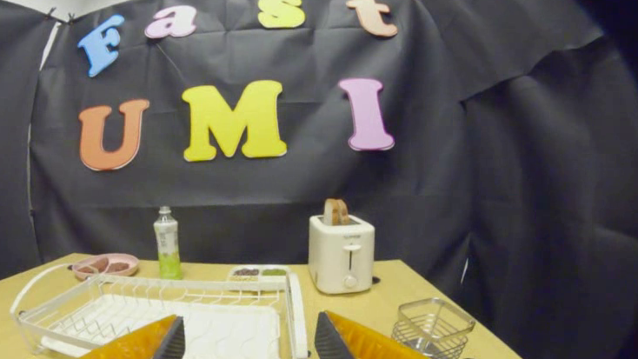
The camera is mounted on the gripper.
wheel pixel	no wheel in view
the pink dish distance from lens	595 mm
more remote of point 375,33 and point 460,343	point 375,33
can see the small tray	Y
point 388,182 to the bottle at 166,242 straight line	751 mm
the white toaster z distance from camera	570 mm
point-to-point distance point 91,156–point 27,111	478 mm
